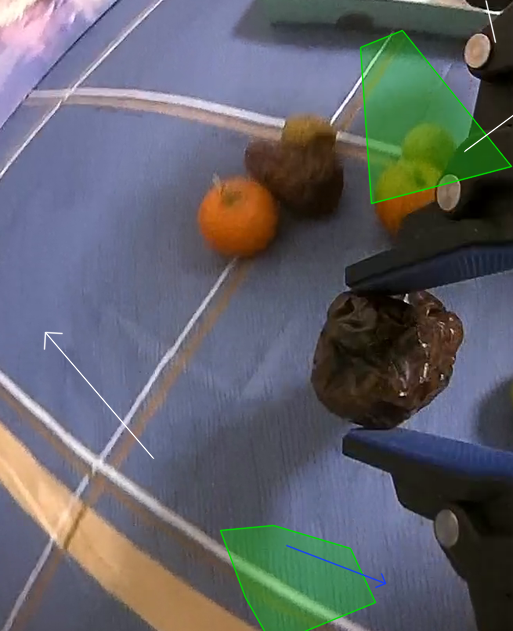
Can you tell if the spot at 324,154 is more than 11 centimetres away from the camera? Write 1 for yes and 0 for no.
1
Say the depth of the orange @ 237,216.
Around 20.5 centimetres.
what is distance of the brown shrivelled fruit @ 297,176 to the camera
Around 20.5 centimetres.
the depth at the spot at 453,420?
Around 16.8 centimetres.
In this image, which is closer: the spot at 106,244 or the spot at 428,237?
The spot at 428,237.
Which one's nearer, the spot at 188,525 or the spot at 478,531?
The spot at 478,531.
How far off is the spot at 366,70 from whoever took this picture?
Around 25.5 centimetres.
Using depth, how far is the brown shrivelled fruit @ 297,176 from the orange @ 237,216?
Around 3.2 centimetres.
